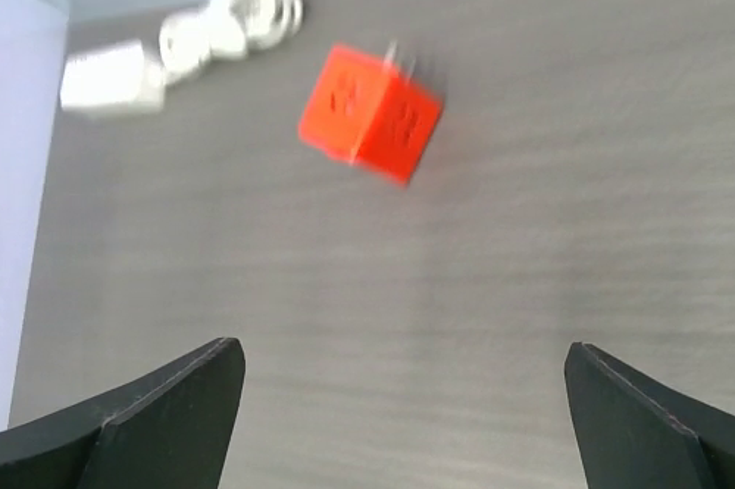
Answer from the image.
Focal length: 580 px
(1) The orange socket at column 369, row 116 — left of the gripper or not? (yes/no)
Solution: Yes
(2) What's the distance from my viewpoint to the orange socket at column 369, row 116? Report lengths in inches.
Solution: The camera is 13.4 in from the orange socket at column 369, row 116.
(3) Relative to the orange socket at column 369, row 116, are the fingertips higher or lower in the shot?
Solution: In the shot, the fingertips appear lower than the orange socket at column 369, row 116.
